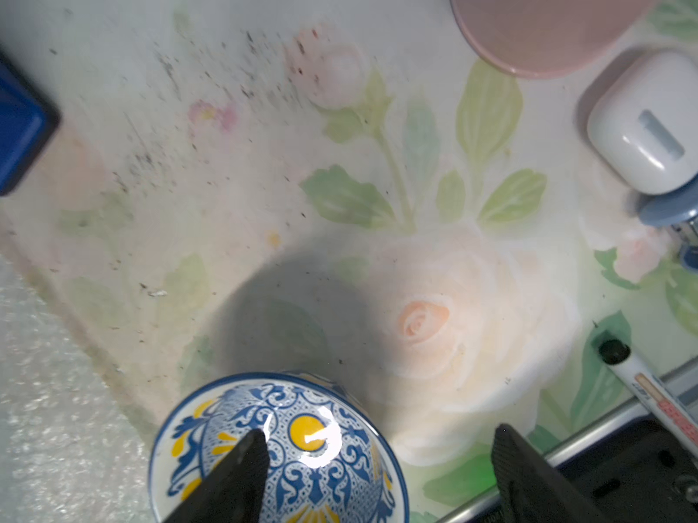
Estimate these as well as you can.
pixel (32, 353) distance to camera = 22.0 centimetres
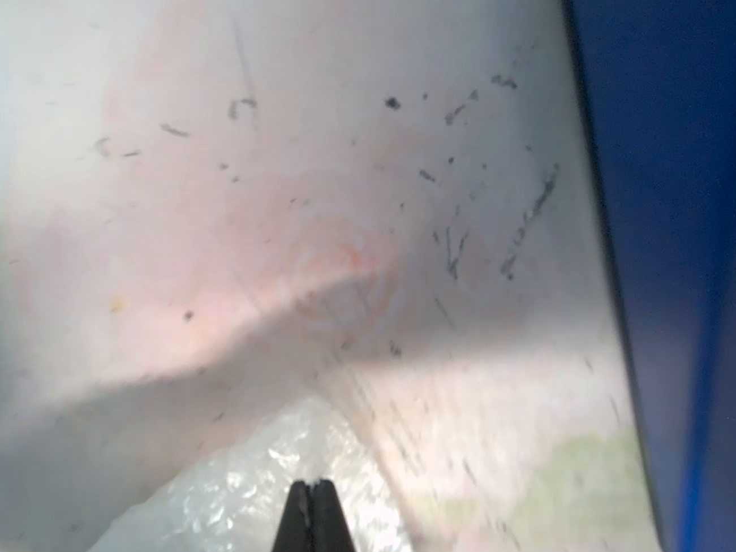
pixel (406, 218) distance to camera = 11.0 centimetres
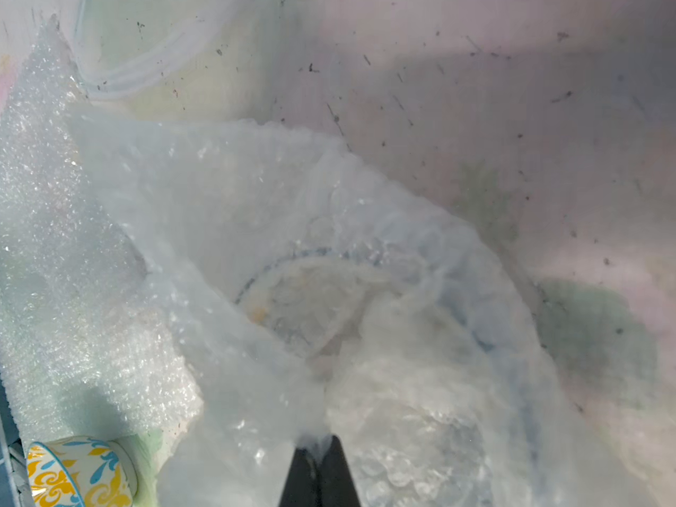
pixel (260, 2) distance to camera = 17.3 centimetres
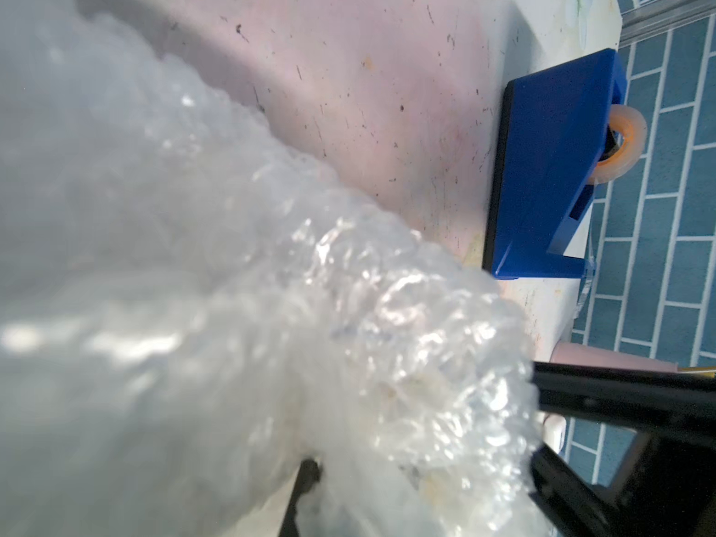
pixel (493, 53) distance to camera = 25.7 centimetres
